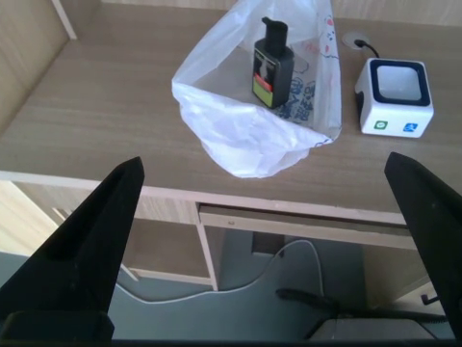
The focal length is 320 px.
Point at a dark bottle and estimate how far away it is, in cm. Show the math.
Position in the image: (273, 61)
Opposite edges: (254, 62), (293, 64)
Size in pixels = sqrt((293 - 254)^2 + (64 - 62)^2) = 39 px
True size: about 5.9 cm
Distance = focal length * true size / size in pixels = 320 * 5.9 / 39 = 48.4 cm
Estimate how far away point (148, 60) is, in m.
0.586
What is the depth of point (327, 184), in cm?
44.2
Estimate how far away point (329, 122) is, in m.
0.447
